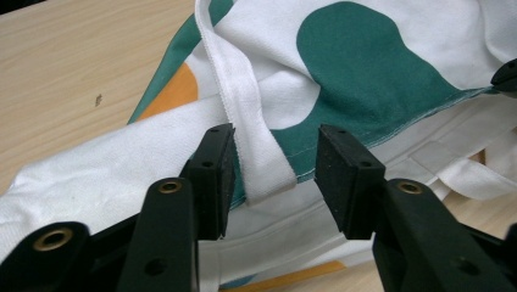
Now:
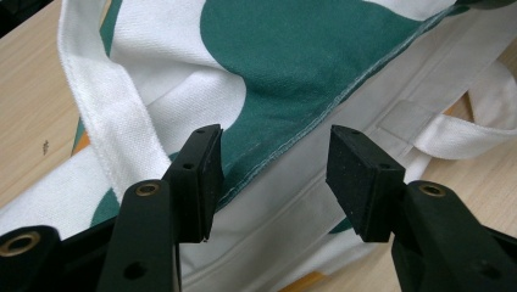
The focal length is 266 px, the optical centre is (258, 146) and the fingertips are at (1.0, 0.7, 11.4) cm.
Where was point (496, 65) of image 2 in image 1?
[512, 134]
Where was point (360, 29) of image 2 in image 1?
[412, 79]
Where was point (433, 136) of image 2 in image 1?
[457, 174]
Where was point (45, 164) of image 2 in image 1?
[96, 114]
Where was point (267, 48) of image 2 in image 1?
[345, 71]
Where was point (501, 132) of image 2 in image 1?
[512, 182]
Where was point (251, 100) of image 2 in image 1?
[319, 107]
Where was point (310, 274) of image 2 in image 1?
[332, 262]
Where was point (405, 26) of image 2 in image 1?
[446, 89]
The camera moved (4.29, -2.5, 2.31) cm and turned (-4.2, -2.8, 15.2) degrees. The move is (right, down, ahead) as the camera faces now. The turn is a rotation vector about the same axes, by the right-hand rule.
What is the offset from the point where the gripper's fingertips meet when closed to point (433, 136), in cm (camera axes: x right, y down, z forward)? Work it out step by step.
Match in image 1: (457, 174)
Lens distortion: small
Without the rotation = (457, 174) rotated by (4.2, 2.8, -15.2) degrees = (476, 98)
Shift in x = 476 − 433 = 43 px
Pixels from centre = 476 − 258 = 218 px
Depth = (focal length × move right − pixels from centre × move ahead) / shift = (266 × 4.29 − 218 × 2.31) / 43 = (1141.14 − 503.58) / 43 = 637.56 / 43 = 14.8 cm
Right of the camera ≈ 9.9 cm
Down from the camera ≈ -0.5 cm
From the fingertips = (right, down, depth) − fingertips = (9.9, -0.5, 14.8) − (1.0, 0.7, 11.4) = (8.9, -1.2, 3.4) cm
Between the fingers? no
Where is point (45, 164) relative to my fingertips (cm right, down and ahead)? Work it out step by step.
Match in image 1: (96, 114)
Lens distortion: small
Without the rotation = (96, 114) rotated by (4.2, 2.8, -15.2) degrees = (107, 137)
Shift in x = 107 − 45 = 62 px
Pixels from centre = 107 − 258 = -151 px
Depth = (focal length × move right − pixels from centre × move ahead) / shift = (266 × 4.29 − (-151) × 2.31) / 62 = (1141.14 − (-348.81)) / 62 = 1489.95 / 62 = 24.0 cm
Right of the camera ≈ -19.4 cm
Down from the camera ≈ 1.7 cm
From the fingertips = (right, down, depth) − fingertips = (-19.4, 1.7, 24.0) − (1.0, 0.7, 11.4) = (-20.4, 1.0, 12.6) cm
Between the fingers? no
